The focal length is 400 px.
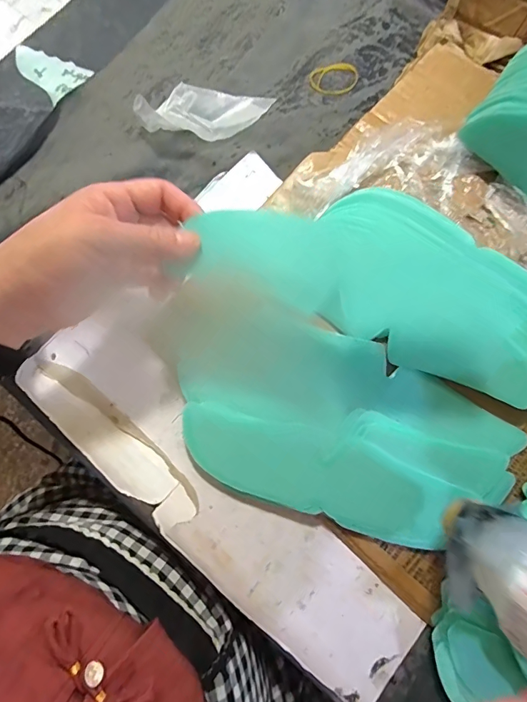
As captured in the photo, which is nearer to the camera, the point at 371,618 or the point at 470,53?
the point at 371,618

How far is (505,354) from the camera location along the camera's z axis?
316 millimetres

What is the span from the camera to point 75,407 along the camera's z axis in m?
0.345

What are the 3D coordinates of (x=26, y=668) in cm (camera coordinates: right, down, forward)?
(-11.9, 15.9, 20.2)

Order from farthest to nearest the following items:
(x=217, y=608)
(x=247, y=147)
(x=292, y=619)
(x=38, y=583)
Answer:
1. (x=247, y=147)
2. (x=217, y=608)
3. (x=292, y=619)
4. (x=38, y=583)

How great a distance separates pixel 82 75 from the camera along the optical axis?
0.404 metres

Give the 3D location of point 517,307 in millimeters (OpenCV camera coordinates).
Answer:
(201, -34, 319)

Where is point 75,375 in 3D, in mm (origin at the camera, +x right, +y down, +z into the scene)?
(-163, 21, 350)

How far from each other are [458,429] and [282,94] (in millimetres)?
354

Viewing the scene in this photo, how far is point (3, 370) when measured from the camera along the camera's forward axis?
270 millimetres

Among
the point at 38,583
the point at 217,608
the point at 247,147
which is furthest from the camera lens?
the point at 247,147

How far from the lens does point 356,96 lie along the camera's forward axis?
1.299 feet

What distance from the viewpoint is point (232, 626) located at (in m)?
0.346

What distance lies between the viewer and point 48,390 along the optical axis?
34.8cm

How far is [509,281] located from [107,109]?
1.328 ft

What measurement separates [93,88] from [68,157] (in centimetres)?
7.6

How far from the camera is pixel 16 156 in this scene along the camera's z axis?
38.7cm

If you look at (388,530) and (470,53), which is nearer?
(388,530)

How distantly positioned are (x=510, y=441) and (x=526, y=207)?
20.9cm

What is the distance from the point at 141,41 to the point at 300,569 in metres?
0.522

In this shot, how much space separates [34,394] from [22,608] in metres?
0.173

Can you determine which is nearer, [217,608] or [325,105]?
[217,608]

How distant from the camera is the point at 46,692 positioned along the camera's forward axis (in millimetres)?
199
